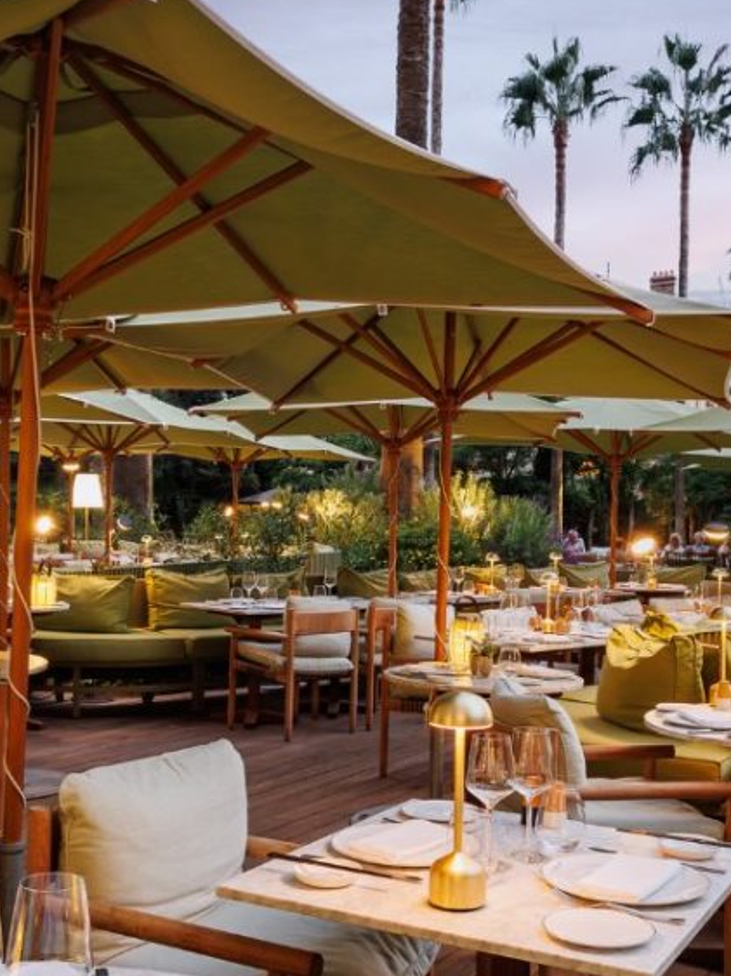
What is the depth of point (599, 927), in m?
2.324
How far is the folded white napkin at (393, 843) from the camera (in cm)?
291.8
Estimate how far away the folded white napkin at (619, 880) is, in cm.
263.7
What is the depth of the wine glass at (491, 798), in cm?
264.6
